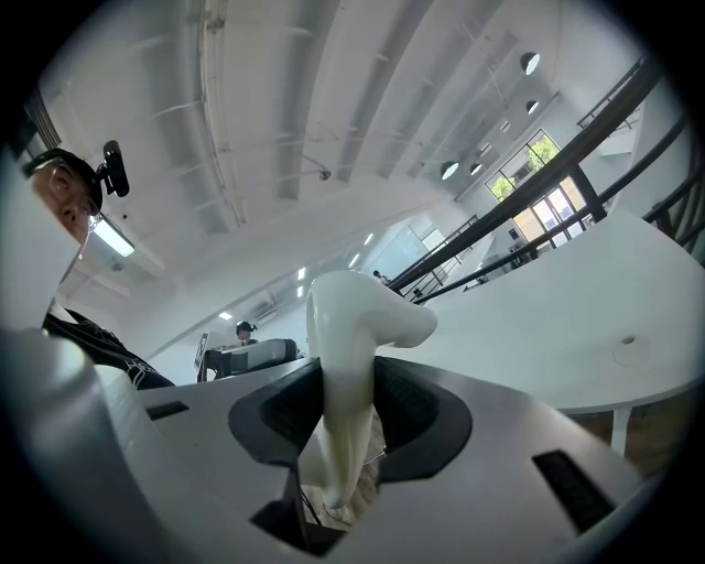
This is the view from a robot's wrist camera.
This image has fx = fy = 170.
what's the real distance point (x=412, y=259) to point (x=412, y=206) 7 feet
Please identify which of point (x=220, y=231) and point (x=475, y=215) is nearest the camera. point (x=220, y=231)
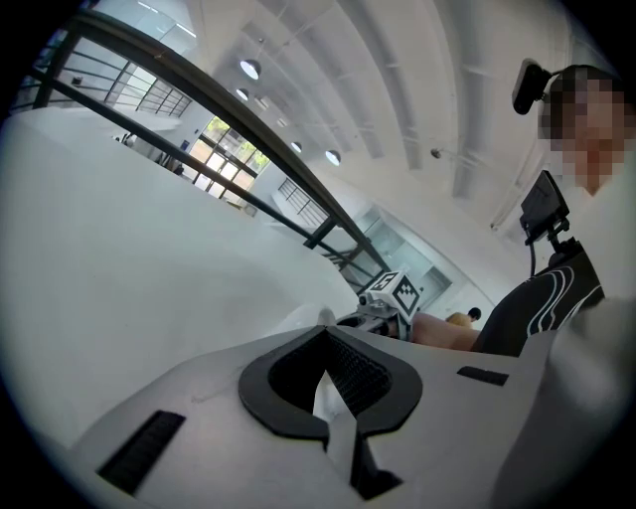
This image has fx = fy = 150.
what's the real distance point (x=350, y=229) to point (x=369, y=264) 15 feet
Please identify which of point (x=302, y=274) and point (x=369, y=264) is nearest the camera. point (x=302, y=274)
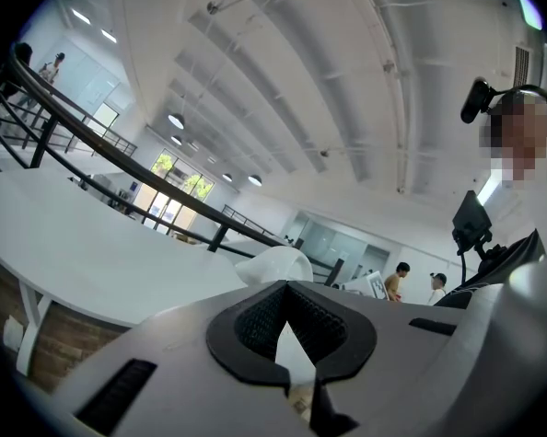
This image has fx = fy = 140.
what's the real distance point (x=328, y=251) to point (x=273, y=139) 17 feet
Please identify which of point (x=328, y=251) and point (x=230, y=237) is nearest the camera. point (x=328, y=251)
